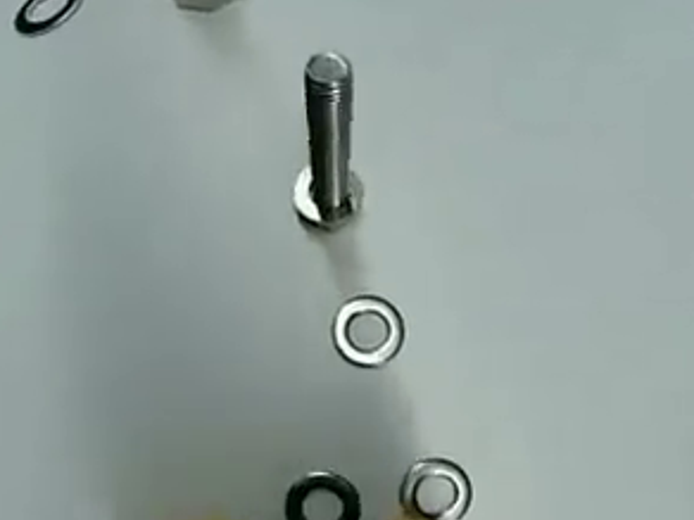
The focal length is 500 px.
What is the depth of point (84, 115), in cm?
16.0
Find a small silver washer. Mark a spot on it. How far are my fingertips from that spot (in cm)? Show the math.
Where the fingertips would meet: pixel (335, 511), depth ~ 12.8 cm
Small silver washer: pixel (376, 309), depth ~ 13.6 cm
Ahead = object depth - fingertip depth = 13.6 - 12.8 = 0.8 cm
Right of the fingertips ~ 1.1 cm
Down from the fingertips ~ -5.5 cm
Straight-line distance = sqrt(ahead**2 + right**2 + down**2) = sqrt(0.8**2 + 1.1**2 + (-5.5)**2) = 5.7 cm
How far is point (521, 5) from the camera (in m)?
0.160
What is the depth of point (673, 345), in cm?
12.7
